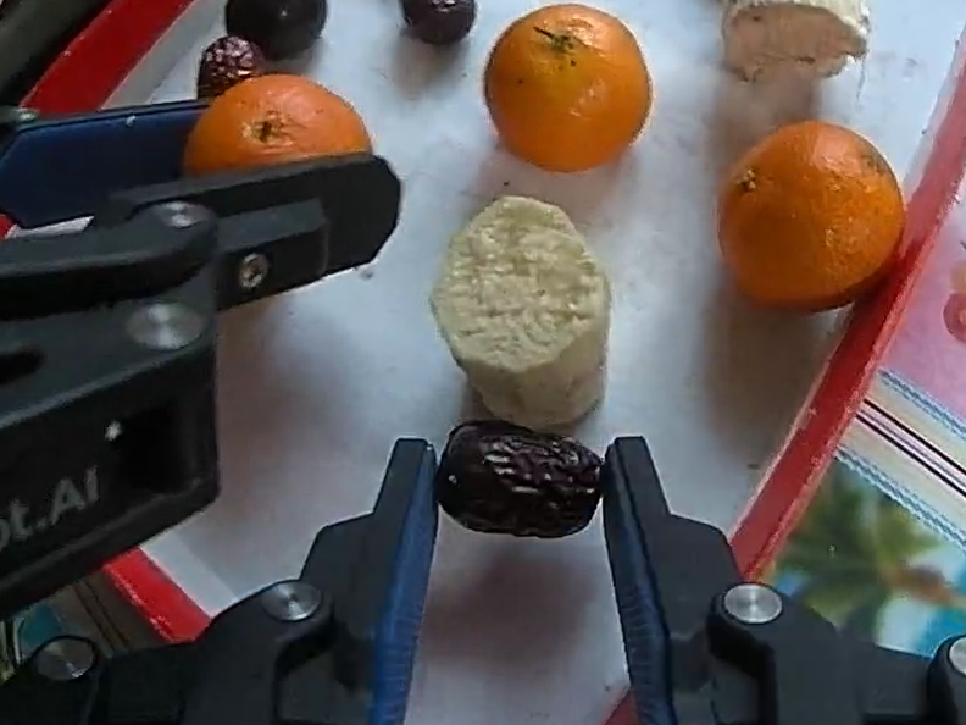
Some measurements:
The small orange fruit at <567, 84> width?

0.033 m

